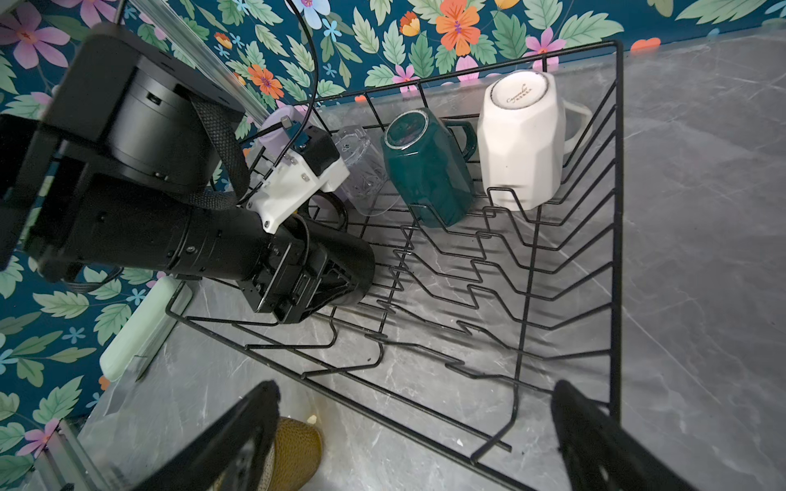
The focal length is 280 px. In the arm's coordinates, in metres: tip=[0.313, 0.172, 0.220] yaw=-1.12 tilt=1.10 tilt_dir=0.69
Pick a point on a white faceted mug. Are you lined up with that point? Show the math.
White faceted mug: at (525, 145)
Where the gripper would land if it went straight down: (502, 414)
Error right in the image: about 0.069 m
Error up in the image: about 0.179 m
Image right, in the arm's axes = (cos(yaw), sin(yaw)) = (cos(-1.12), sin(-1.12)) = (0.436, -0.900)
Image up, in the arm's axes = (-sin(yaw), cos(yaw)) = (0.900, 0.436)
Move = error right * image right + error up * image up = 0.069 * (0.436, -0.900) + 0.179 * (0.900, 0.436) = (0.191, 0.016) m
Target = tip + move = (0.313, 0.172) + (0.191, 0.016) = (0.504, 0.188) m
Distance to move = sqrt(0.191^2 + 0.016^2) = 0.192 m
Lined up (within 0.02 m)? 0.192 >= 0.02, so no
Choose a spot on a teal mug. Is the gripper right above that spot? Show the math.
Teal mug: at (427, 159)
Where the gripper would land if it went straight down: (502, 414)
Error right in the image: about -0.014 m
Error up in the image: about 0.189 m
Image right, in the arm's axes = (cos(yaw), sin(yaw)) = (cos(-1.12), sin(-1.12)) = (0.436, -0.900)
Image up, in the arm's axes = (-sin(yaw), cos(yaw)) = (0.900, 0.436)
Move = error right * image right + error up * image up = -0.014 * (0.436, -0.900) + 0.189 * (0.900, 0.436) = (0.164, 0.095) m
Target = tip + move = (0.313, 0.172) + (0.164, 0.095) = (0.477, 0.267) m
Distance to move = sqrt(0.164^2 + 0.095^2) = 0.190 m
Lined up (within 0.02 m)? 0.190 >= 0.02, so no
